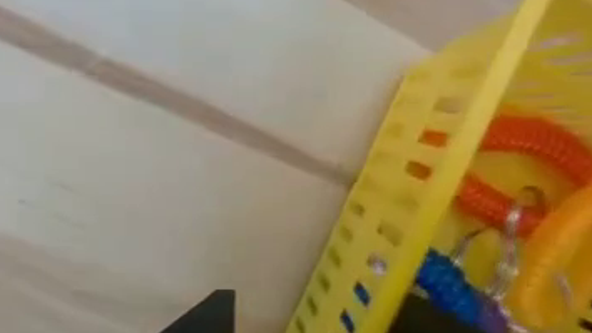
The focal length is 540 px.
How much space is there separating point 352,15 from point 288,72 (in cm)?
2.2

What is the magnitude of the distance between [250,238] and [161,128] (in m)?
0.038

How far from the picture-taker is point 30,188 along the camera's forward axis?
129 mm

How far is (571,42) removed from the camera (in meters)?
0.114

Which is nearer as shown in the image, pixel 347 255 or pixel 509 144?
pixel 347 255

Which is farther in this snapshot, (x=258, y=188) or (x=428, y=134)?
(x=258, y=188)

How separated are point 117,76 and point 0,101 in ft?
0.090

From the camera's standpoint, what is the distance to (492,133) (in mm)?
154

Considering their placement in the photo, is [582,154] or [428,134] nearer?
[428,134]

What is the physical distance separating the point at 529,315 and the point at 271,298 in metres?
0.075

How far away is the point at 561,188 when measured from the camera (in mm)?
168

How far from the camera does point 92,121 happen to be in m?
0.130

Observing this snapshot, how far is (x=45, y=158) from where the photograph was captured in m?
0.129

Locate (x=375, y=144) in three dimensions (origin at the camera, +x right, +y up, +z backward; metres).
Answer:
(0.021, 0.006, -0.150)

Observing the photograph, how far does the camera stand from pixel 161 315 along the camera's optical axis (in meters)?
0.145

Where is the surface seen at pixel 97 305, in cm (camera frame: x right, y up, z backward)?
(-5.3, -3.7, -13.9)

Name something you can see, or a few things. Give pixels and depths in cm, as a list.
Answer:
- yellow basket (527, 166): 16.4 cm

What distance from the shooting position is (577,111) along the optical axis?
0.144 metres
